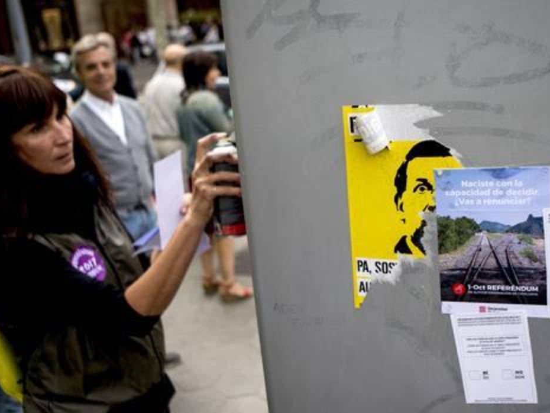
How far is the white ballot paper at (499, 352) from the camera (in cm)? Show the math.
Edge pixels: (493, 311), (493, 404)
Actual size ~ 15.3 cm
Apparent size = 404 - 311 = 93 px
Focal length ~ 570 px
Distance from the camera = focal length * actual size / apparent size = 570 * 15.3 / 93 = 93.8 cm
